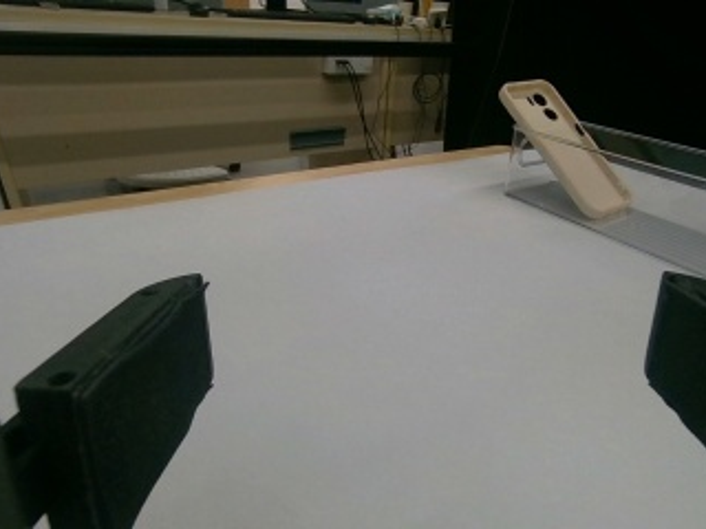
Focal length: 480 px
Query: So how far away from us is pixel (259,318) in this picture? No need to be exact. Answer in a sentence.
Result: The z-distance from the camera to pixel (259,318) is 12 inches.
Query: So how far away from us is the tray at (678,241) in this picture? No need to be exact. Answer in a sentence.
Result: The z-distance from the camera to the tray at (678,241) is 16 inches.
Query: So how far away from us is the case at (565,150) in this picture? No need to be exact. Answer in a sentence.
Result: The z-distance from the camera to the case at (565,150) is 19 inches.
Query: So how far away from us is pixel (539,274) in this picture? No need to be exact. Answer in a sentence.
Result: The z-distance from the camera to pixel (539,274) is 14 inches.
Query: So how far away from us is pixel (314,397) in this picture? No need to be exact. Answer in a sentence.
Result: The z-distance from the camera to pixel (314,397) is 9 inches.
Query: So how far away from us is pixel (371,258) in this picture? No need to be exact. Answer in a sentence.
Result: The z-distance from the camera to pixel (371,258) is 14 inches.
